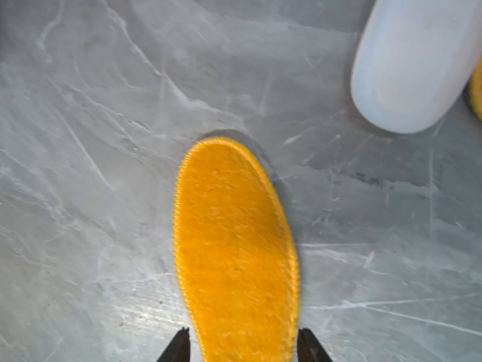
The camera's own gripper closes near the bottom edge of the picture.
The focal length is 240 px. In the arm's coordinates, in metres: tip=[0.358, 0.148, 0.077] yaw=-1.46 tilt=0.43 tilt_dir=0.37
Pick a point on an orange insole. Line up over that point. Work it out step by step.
Orange insole: pixel (233, 243)
Spot straight below the gripper: (256, 285)
Offset right in the image ≈ -0.015 m
Offset up in the image ≈ 0.026 m
Image right, in the arm's axes = (cos(yaw), sin(yaw)) = (cos(-1.46), sin(-1.46)) = (0.111, -0.994)
Image up, in the arm's axes = (-sin(yaw), cos(yaw)) = (0.994, 0.111)
Move = offset right · image right + offset up · image up = -0.015 · (0.111, -0.994) + 0.026 · (0.994, 0.111) = (0.024, 0.018) m
Target = tip + move = (0.358, 0.148) + (0.024, 0.018) = (0.382, 0.166) m
Distance to move = √(0.024² + 0.018²) = 0.030 m
Lined up before moving (within 0.02 m)? 0.030 ≥ 0.02, so no
